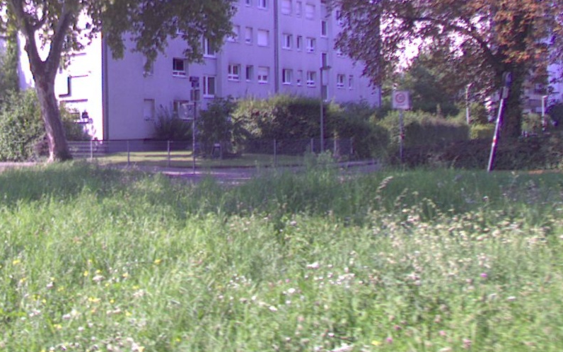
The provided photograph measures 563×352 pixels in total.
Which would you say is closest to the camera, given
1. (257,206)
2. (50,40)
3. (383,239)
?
(383,239)

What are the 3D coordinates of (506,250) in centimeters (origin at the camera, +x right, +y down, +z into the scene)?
(159, 52, 569)

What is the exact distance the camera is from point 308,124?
127ft

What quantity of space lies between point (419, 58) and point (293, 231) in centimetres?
2439

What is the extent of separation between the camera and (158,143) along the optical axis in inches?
1742

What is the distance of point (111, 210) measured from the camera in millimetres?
8161

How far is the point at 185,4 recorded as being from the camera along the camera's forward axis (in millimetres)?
30155

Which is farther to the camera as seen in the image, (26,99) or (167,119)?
(167,119)

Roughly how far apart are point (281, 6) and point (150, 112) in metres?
18.0

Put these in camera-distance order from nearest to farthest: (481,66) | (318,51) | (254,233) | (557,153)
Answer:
(254,233)
(557,153)
(481,66)
(318,51)

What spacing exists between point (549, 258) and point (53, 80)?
26.0 m

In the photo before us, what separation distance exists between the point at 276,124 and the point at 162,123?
29.6 ft

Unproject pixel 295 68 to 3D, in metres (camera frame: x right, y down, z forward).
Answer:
(1.04, -8.56, 58.75)

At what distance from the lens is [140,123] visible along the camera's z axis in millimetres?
43080

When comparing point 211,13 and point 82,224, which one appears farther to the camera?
point 211,13

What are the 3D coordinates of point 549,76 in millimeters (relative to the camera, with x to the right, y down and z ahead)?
(8929, -3355, 26580)

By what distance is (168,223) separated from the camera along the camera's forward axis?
6.71 m

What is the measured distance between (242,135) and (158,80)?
11412 mm

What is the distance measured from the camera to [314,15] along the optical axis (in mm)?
61293

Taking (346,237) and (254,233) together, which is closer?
(346,237)

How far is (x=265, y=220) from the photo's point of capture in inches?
271

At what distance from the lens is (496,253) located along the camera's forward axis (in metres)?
5.47

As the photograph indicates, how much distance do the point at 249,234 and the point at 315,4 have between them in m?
56.8
